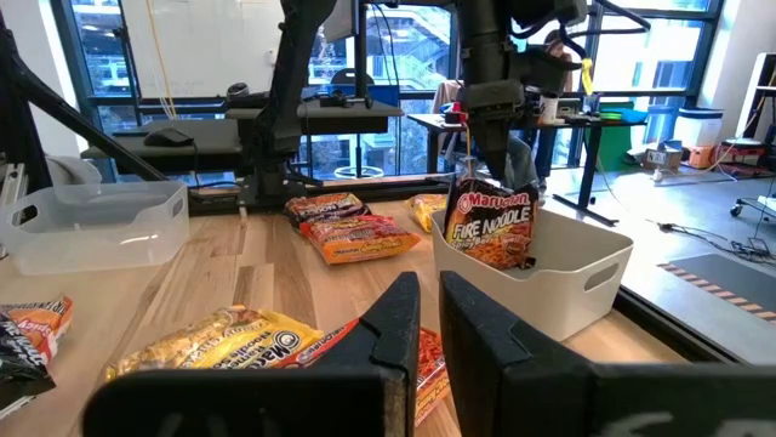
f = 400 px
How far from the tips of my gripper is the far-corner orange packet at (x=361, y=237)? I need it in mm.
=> Looks like 423 millimeters.
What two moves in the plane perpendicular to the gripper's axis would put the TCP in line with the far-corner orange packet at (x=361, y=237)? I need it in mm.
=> Shift 56 millimeters left and 151 millimeters down.
